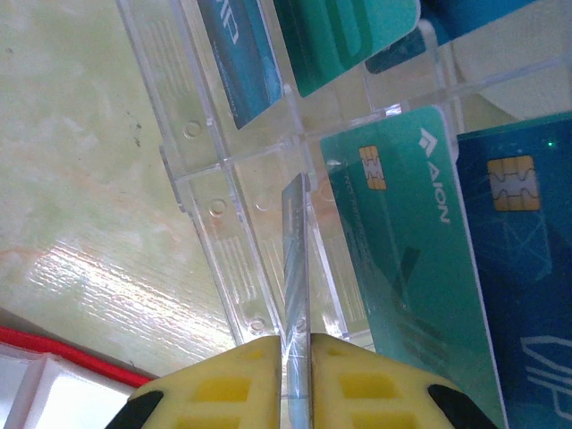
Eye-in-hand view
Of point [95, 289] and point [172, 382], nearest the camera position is point [172, 382].
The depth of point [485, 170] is 7.2 centimetres.
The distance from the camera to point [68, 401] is 18.2 centimetres.
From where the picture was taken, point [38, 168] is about 16.1 centimetres away.
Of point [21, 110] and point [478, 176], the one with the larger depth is point [21, 110].
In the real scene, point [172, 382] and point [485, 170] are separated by 7.6 centimetres, point to point.
